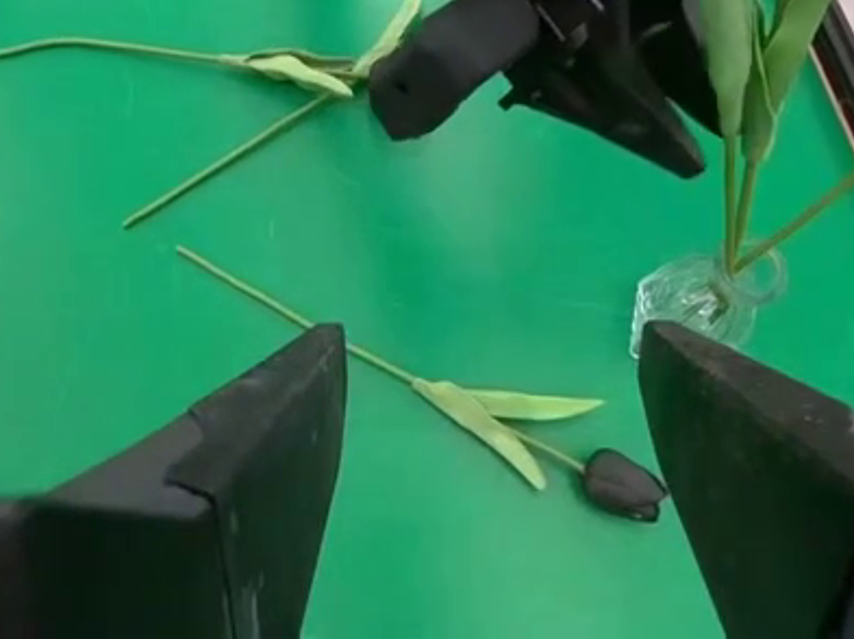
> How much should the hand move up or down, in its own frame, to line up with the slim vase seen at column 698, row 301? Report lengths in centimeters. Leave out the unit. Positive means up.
-11.4
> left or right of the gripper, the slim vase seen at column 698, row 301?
right
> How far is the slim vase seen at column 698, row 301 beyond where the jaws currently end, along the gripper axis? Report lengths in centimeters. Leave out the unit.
27.0
